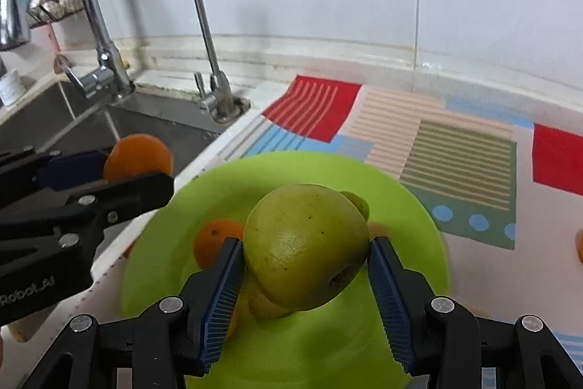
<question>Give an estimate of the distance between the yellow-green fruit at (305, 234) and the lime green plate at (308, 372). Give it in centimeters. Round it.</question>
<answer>approx 11 cm</answer>
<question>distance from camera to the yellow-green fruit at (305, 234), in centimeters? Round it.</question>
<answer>10 cm.</answer>
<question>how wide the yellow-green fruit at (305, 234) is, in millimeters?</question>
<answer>Close to 45 mm.</answer>
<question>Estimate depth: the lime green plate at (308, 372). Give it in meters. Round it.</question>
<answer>The lime green plate at (308, 372) sits about 0.15 m away.</answer>
